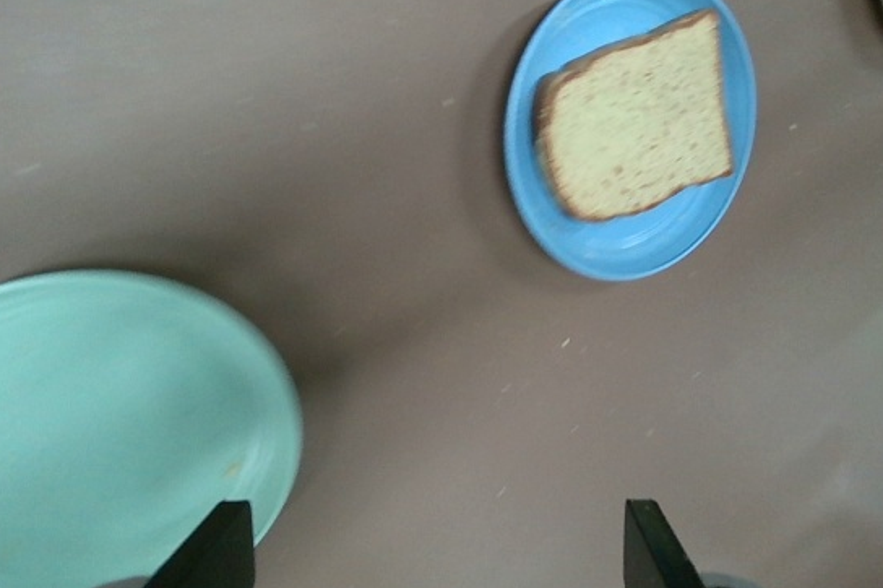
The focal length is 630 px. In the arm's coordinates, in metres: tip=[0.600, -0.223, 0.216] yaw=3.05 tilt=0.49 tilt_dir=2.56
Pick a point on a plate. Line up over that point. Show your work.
Plate: at (622, 4)
Spot straight below the gripper: (294, 279)
Offset right in the image ≈ 0.220 m
Offset up in the image ≈ 0.150 m
Image right, in the arm's axes = (cos(yaw), sin(yaw)) = (cos(3.05), sin(3.05)) = (-0.996, 0.091)
Image up, in the arm's axes = (-sin(yaw), cos(yaw)) = (-0.091, -0.996)
Move = offset right · image right + offset up · image up = 0.220 · (-0.996, 0.091) + 0.150 · (-0.091, -0.996) = (-0.233, -0.129) m
Goal = tip + move = (0.600, -0.223) + (-0.233, -0.129) = (0.367, -0.352) m
Distance to move = √((-0.233)² + (-0.129)²) = 0.266 m
Lined up before moving (within 0.02 m)? 0.266 ≥ 0.02, so no
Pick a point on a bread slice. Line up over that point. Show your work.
Bread slice: at (632, 125)
Spot straight below the gripper: (294, 279)
Offset right in the image ≈ 0.221 m
Offset up in the image ≈ 0.075 m
Image right, in the arm's axes = (cos(yaw), sin(yaw)) = (cos(3.05), sin(3.05)) = (-0.996, 0.091)
Image up, in the arm's axes = (-sin(yaw), cos(yaw)) = (-0.091, -0.996)
Move = offset right · image right + offset up · image up = 0.221 · (-0.996, 0.091) + 0.075 · (-0.091, -0.996) = (-0.227, -0.055) m
Goal = tip + move = (0.600, -0.223) + (-0.227, -0.055) = (0.373, -0.278) m
Distance to move = √((-0.227)² + (-0.055)²) = 0.234 m
Lined up before moving (within 0.02 m)? 0.234 ≥ 0.02, so no
